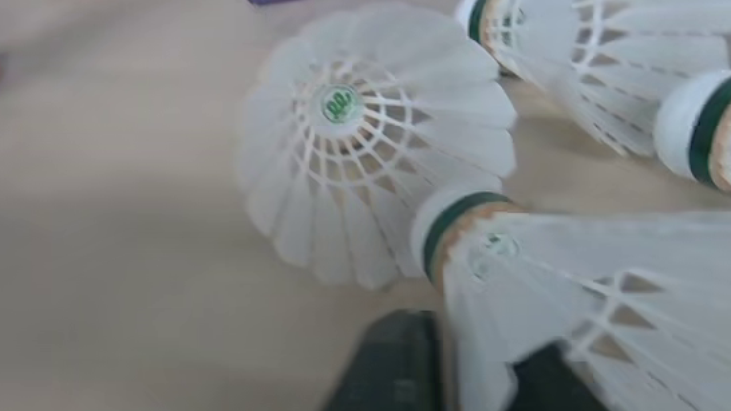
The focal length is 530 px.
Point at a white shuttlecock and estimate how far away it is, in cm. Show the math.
Position in the image: (380, 107)
Endpoints: (273, 243), (464, 33)
Span in pixels = sqrt((464 - 273)**2 + (243 - 33)**2) = 284 px
True span ~ 7.0 cm
Distance from the camera = focal length * true span / span in pixels = 530 * 7.0 / 284 = 13.1 cm
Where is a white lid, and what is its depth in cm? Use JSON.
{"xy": [682, 109], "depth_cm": 12.3}
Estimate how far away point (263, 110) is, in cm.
13.3
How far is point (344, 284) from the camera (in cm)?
13.3
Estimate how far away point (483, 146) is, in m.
0.132
